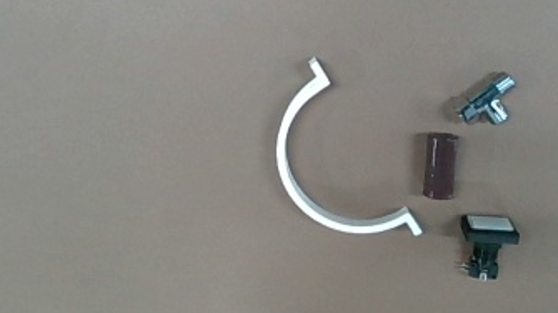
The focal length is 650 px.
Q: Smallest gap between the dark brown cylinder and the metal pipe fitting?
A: 0.017 meters.
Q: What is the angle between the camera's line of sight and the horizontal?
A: 76 degrees.
